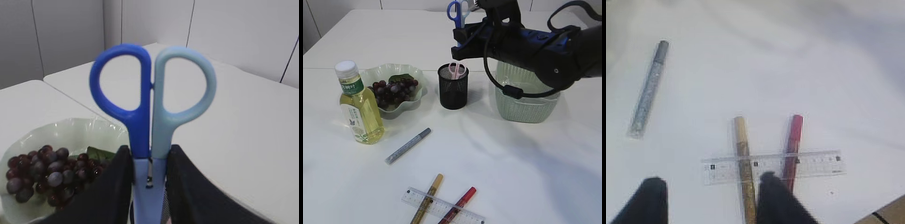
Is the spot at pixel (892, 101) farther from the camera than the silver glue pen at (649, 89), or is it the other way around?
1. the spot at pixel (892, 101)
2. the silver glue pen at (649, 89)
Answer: 1. the spot at pixel (892, 101)
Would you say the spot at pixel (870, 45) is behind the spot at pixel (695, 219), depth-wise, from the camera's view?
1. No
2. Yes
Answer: 2. Yes
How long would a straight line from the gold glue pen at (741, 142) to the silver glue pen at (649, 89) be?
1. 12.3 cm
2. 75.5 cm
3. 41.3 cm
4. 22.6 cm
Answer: 1. 12.3 cm
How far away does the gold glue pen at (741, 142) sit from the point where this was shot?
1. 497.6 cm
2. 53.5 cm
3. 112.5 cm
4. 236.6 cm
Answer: 2. 53.5 cm
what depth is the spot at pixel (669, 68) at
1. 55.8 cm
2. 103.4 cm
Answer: 1. 55.8 cm
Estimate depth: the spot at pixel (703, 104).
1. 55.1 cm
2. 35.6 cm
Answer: 1. 55.1 cm
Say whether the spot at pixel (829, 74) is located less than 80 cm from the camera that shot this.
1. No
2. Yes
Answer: 2. Yes
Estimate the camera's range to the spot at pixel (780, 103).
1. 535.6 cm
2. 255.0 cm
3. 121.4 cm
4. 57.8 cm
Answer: 4. 57.8 cm
